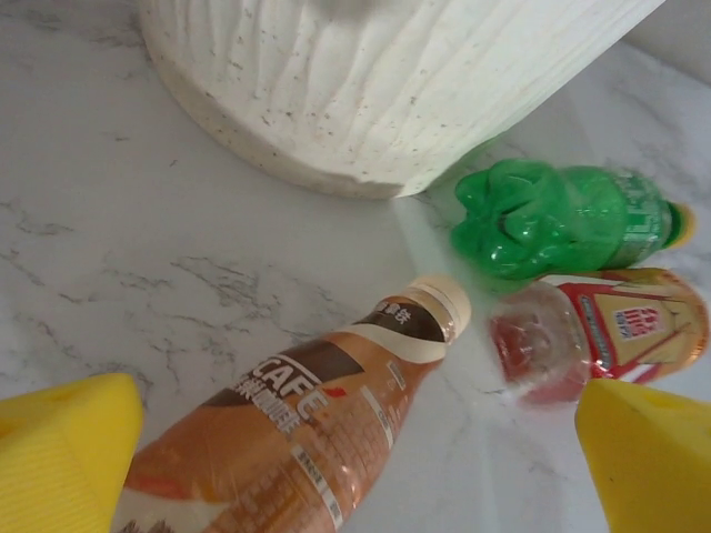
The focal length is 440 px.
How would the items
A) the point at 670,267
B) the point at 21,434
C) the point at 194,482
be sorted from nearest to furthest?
the point at 21,434, the point at 194,482, the point at 670,267

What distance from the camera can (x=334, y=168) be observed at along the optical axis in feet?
0.67

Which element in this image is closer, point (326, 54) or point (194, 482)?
point (194, 482)

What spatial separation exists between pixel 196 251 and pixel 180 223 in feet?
0.05

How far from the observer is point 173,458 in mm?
115

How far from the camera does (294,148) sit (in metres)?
0.20

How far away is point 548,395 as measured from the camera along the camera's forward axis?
0.20m

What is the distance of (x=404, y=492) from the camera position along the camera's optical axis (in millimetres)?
186

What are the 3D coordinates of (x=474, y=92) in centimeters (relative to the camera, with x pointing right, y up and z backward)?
(4.4, 6.3, -15.9)

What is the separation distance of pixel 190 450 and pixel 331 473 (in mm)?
40

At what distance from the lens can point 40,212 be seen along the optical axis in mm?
176

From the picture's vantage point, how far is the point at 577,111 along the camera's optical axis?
1.120 ft

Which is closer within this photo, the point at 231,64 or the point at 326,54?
the point at 326,54

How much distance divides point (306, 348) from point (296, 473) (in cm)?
4.4

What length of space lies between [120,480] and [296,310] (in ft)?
0.38

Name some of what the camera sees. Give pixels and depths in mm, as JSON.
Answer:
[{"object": "brown bottle", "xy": [300, 433], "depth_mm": 126}]

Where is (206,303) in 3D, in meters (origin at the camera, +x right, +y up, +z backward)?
(-0.063, -0.017, -0.186)

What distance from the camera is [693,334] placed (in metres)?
0.21
